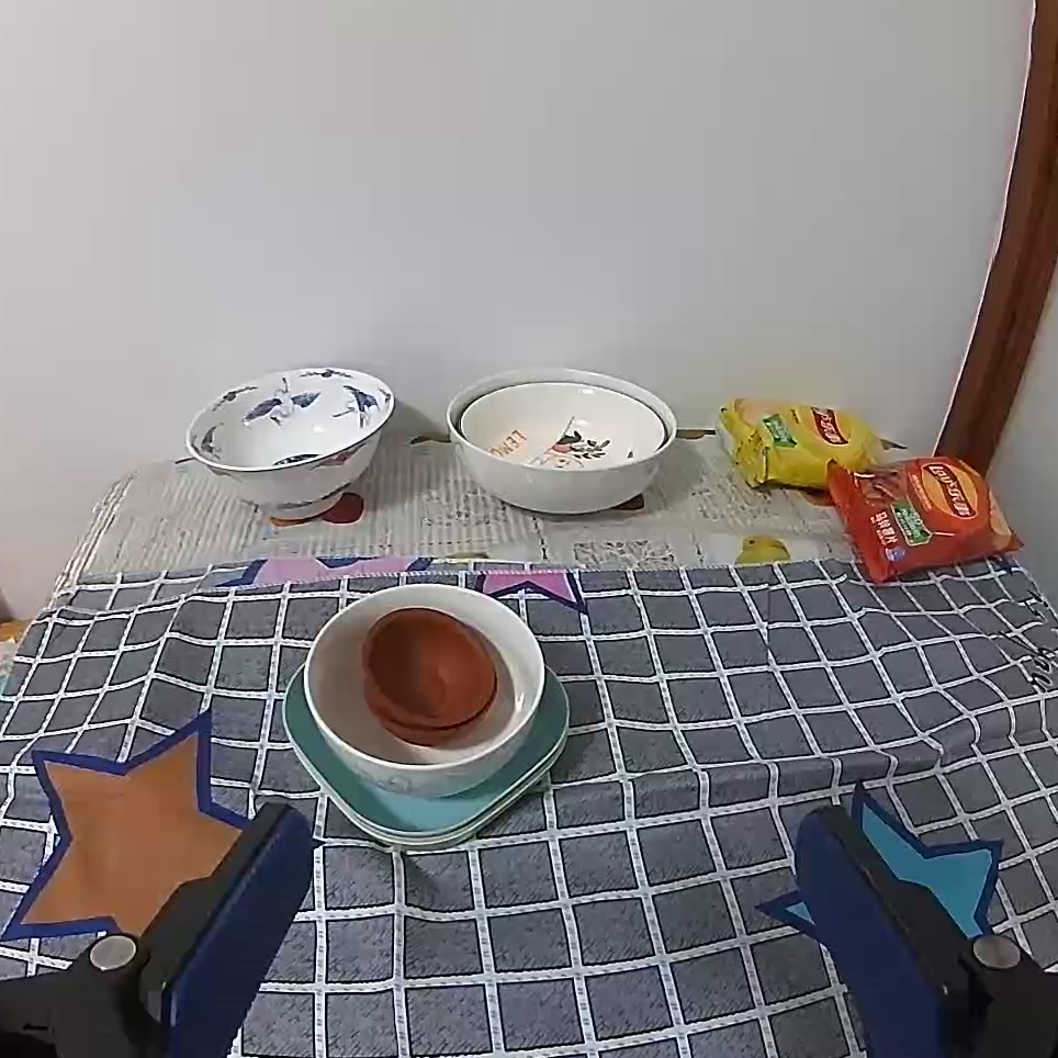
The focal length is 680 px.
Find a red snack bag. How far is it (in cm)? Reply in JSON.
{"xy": [923, 516], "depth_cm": 52.0}
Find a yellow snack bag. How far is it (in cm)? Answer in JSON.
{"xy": [797, 439], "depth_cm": 59.9}
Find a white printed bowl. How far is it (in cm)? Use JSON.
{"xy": [563, 439], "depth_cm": 63.0}
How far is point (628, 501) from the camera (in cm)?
58.8
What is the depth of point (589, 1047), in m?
0.270
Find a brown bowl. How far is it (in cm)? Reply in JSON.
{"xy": [429, 675], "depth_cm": 35.9}
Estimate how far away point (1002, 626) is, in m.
0.494
